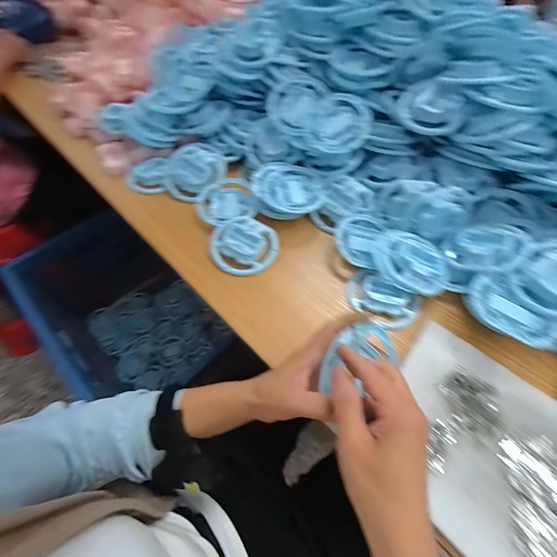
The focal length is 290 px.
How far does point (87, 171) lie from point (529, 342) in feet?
2.570

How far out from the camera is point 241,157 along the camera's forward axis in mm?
582

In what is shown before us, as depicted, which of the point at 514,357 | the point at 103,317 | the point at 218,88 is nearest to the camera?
the point at 514,357

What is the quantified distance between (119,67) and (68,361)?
1.040 meters

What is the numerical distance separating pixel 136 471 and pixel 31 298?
0.976 meters

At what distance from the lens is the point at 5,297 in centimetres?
116.3

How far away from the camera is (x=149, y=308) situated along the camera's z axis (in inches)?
44.07

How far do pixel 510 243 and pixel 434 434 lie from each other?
27.5 centimetres

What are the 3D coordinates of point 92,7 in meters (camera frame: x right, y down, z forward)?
(-0.555, -0.807, 0.875)

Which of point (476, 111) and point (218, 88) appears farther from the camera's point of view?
point (218, 88)

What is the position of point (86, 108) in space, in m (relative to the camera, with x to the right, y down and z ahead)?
(-0.420, -0.372, 0.644)

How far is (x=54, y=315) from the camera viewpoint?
41.81 inches

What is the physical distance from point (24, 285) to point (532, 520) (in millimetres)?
1262

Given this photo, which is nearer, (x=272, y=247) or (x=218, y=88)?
(x=272, y=247)

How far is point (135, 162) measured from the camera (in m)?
0.591

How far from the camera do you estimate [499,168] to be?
436mm

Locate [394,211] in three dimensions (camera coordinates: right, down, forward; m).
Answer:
(0.189, -0.109, 0.476)

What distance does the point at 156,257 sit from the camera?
1.154 meters

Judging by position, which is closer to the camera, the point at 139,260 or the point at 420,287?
the point at 420,287

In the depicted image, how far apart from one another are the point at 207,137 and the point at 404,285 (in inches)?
18.21

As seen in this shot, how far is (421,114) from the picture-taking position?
0.445 metres

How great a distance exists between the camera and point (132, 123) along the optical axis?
0.590 meters

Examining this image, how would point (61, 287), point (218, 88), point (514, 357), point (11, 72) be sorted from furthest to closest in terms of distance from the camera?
point (61, 287) → point (11, 72) → point (218, 88) → point (514, 357)
